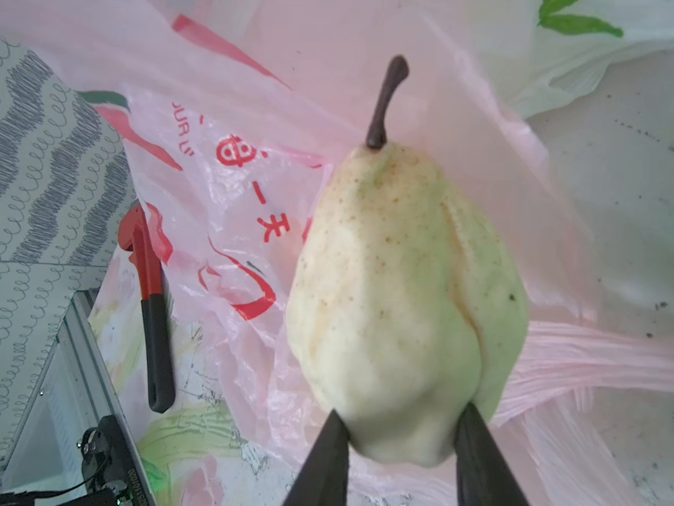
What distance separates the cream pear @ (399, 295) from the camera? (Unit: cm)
Roughly 8.2 cm.
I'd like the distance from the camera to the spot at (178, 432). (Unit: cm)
Looks like 38.4 cm.
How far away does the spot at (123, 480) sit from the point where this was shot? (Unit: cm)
Estimated at 41.6 cm.
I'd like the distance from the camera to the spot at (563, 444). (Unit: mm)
Looks like 167 mm.
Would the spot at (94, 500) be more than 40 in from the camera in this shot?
nope
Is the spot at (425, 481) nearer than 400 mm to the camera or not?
yep
